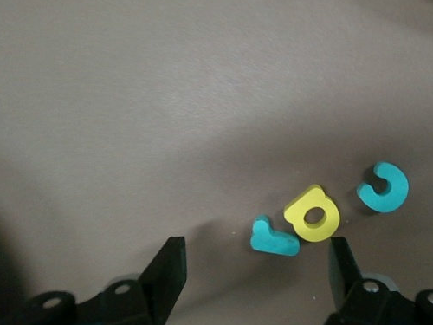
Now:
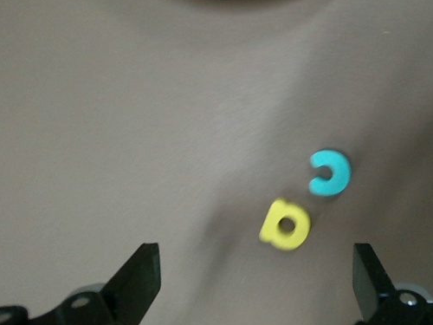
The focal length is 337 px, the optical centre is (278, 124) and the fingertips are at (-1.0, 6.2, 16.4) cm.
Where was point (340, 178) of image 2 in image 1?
[393, 200]
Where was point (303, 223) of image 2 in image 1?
[332, 221]
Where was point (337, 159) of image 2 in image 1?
[399, 182]
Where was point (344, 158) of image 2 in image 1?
[406, 185]
